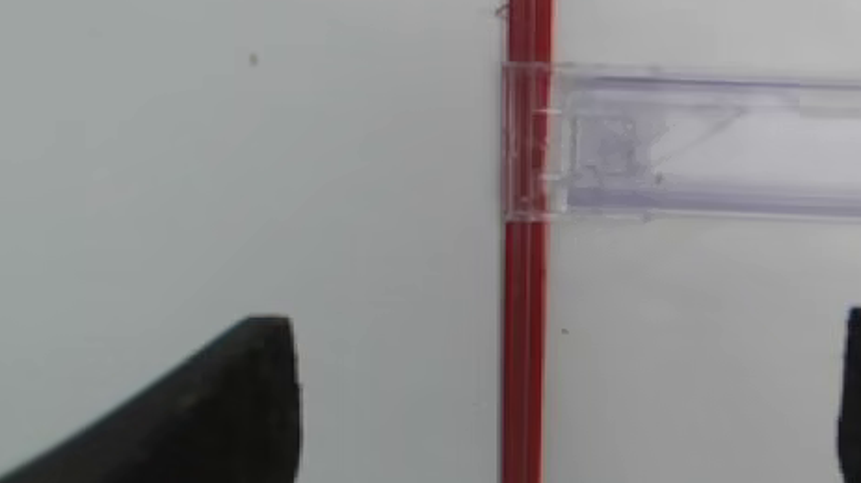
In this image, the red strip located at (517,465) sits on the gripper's left.
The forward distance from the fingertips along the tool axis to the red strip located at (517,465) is 10.1cm.
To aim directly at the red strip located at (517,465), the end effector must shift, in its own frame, down.
